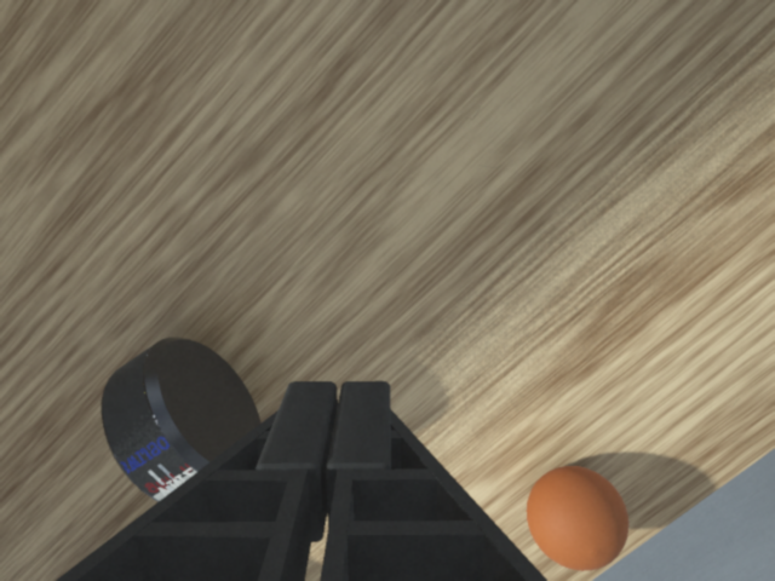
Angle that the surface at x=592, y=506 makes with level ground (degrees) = 50
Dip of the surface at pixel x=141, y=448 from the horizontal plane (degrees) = 15
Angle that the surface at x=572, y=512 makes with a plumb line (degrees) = 41
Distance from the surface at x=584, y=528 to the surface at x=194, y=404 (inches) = 8.5
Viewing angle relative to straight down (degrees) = 17
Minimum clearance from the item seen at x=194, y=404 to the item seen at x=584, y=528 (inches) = 6.3
